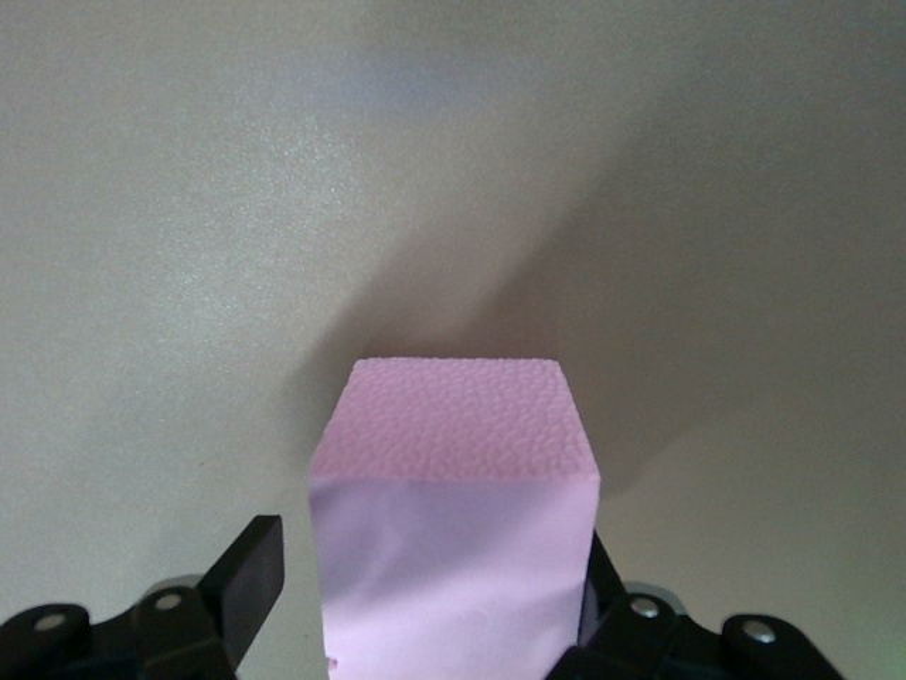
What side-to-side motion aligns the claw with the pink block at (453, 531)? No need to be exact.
About 0.01 meters right, I think.

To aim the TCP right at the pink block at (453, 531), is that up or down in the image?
Shift up, then it points at the pink block at (453, 531).

